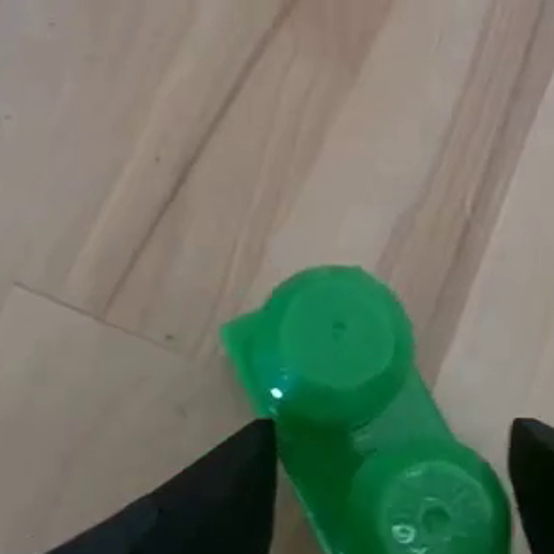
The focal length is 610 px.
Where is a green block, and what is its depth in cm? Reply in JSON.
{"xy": [400, 491], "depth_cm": 9.1}
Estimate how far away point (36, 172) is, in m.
0.14
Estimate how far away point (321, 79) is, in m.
0.16
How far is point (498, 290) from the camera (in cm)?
14.4
